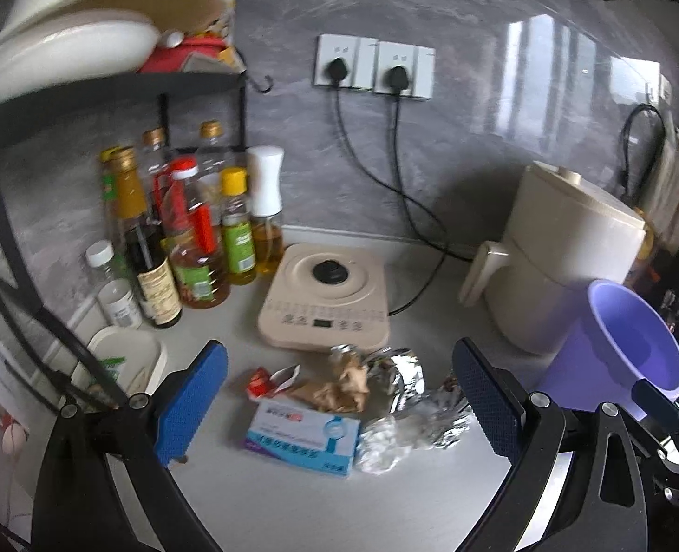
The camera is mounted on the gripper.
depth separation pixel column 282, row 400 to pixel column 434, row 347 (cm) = 7.8
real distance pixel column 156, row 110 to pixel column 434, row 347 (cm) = 59.1
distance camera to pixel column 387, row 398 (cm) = 30.9
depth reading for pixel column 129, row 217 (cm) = 25.9
